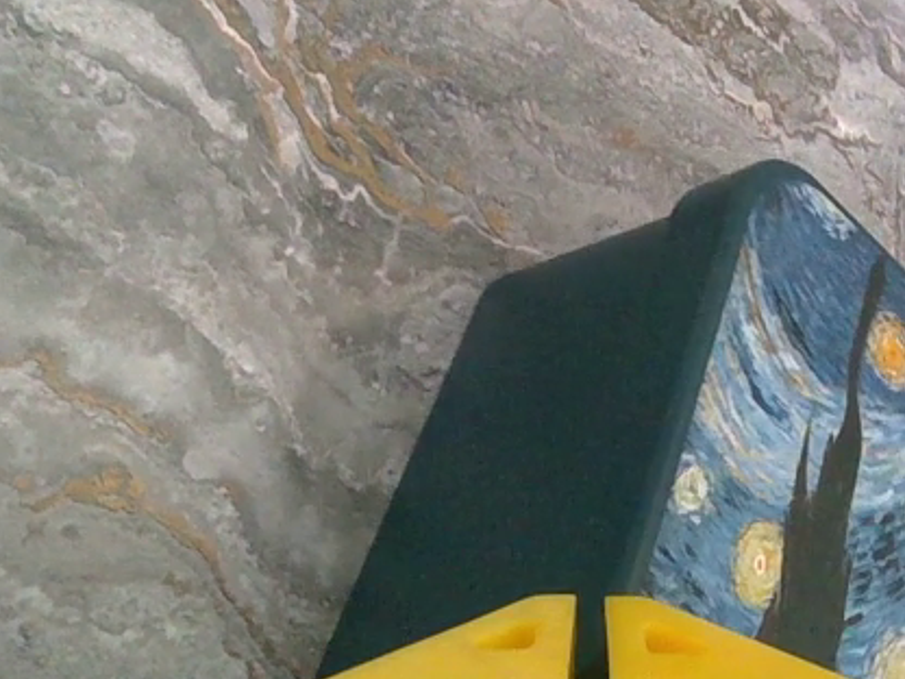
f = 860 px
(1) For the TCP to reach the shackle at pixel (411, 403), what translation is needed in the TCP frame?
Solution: Not visible.
(2) In gripper terms, how much left/right and up/down until the tool tip points at the box at pixel (566, 431)?
Solution: 0.003 m left; 0.004 m up.
